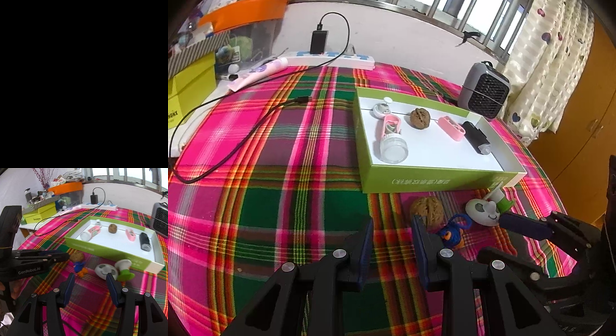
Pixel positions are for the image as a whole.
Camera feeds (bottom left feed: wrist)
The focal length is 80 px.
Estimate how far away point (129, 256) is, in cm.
13.7
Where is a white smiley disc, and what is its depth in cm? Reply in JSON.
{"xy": [105, 271], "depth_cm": 13.4}
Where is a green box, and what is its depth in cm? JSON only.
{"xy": [103, 249], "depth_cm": 15.7}
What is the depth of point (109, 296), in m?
0.123
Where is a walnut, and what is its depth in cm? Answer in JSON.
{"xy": [77, 256], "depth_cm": 16.3}
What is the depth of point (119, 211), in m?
0.398
